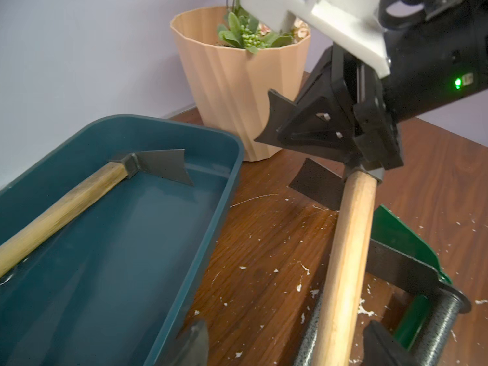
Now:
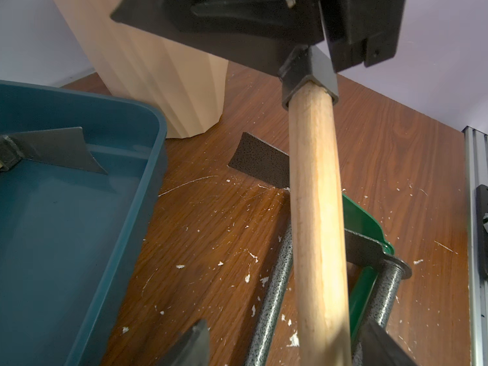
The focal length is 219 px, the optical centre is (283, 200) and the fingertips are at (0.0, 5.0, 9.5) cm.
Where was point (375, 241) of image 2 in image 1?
[430, 267]
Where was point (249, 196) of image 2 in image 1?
[304, 214]
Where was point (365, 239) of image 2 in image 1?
[419, 264]
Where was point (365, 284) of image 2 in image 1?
[418, 313]
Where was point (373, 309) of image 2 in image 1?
[426, 336]
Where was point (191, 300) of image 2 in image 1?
[250, 298]
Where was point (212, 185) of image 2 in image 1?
[272, 202]
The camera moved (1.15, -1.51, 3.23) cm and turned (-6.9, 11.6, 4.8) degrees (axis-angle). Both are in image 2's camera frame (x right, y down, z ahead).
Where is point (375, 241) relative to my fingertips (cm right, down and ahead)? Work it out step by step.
Same point in image 1: (430, 267)
Lens distortion: small, but non-square pixels can throw off triangulation
Depth ≈ 22.3 cm
Right of the camera ≈ 9.3 cm
Down from the camera ≈ 3.9 cm
Offset = (right, down, depth) - fingertips = (9.3, 3.9, 22.3) - (0.0, 5.0, 9.5) = (9.3, -1.1, 12.8) cm
Would the fingertips close on that exact spot? no
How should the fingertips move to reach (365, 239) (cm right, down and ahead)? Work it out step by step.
Same point in image 1: (419, 264)
Lens distortion: small, but non-square pixels can throw off triangulation
Depth ≈ 22.4 cm
Right of the camera ≈ 8.4 cm
Down from the camera ≈ 3.7 cm
Offset = (right, down, depth) - fingertips = (8.4, 3.7, 22.4) - (0.0, 5.0, 9.5) = (8.4, -1.3, 12.9) cm
Would the fingertips close on that exact spot? no
